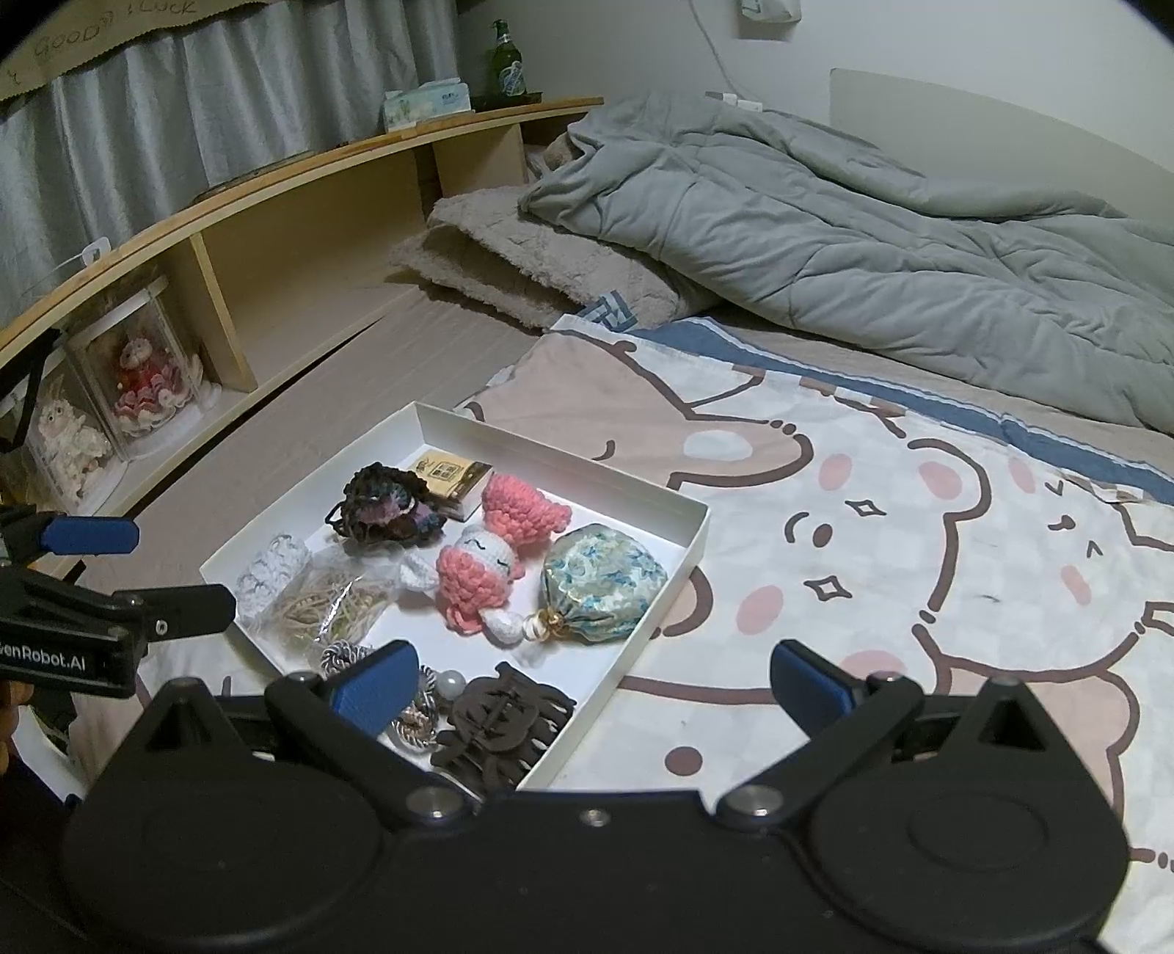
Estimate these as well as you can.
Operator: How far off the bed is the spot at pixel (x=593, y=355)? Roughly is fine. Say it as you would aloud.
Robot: Two centimetres
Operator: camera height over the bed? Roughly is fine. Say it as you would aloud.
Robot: Thirty-one centimetres
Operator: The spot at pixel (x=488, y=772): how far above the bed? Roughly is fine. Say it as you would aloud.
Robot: Four centimetres
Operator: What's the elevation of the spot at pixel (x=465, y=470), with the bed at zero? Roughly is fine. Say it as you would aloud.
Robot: Three centimetres
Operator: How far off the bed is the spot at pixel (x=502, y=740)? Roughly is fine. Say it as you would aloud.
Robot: Five centimetres
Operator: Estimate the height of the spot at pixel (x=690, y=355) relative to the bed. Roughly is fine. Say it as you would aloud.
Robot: Two centimetres
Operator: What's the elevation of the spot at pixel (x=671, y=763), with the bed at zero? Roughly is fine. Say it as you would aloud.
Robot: Zero centimetres
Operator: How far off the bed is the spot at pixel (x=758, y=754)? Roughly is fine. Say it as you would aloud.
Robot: Zero centimetres
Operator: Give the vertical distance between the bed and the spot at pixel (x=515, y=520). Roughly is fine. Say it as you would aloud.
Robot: Five centimetres
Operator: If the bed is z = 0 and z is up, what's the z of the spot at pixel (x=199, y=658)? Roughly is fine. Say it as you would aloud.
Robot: Two centimetres
